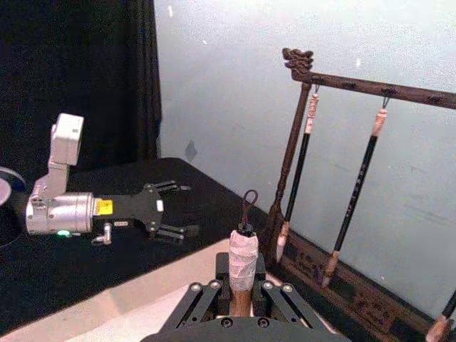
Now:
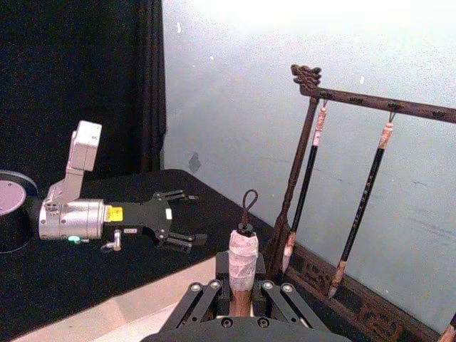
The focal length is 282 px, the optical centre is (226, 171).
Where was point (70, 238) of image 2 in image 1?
[59, 232]
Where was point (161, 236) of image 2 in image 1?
[152, 229]
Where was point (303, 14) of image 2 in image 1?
out of view
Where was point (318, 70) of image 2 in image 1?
[310, 53]
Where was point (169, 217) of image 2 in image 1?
[161, 209]
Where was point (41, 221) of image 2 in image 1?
[28, 216]
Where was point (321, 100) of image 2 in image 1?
[313, 86]
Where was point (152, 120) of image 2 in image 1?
[147, 108]
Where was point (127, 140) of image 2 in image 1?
[121, 129]
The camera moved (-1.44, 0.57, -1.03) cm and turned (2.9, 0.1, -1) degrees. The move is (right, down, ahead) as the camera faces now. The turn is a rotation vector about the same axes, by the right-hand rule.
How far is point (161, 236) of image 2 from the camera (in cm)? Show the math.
Match in image 1: (152, 229)
Lens distortion: small
Corrected for the turn = (152, 229) rotated by (-2.9, -0.1, 1) degrees = (149, 243)
Disparity in x = 149 − 161 = -12 px
Pixels from centre = 149 − 226 = -77 px
Depth = (focal length × move right − pixels from centre × move ahead) / disparity = (282 × (-1.44) − (-77) × (-1.03)) / (-12) = (-406.08 − 79.31) / (-12) = -485.39 / (-12) = 40.4 cm
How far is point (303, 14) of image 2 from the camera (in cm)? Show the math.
Match in image 1: out of view, so can't triangulate
Depth by eye ≈ 54.5 cm
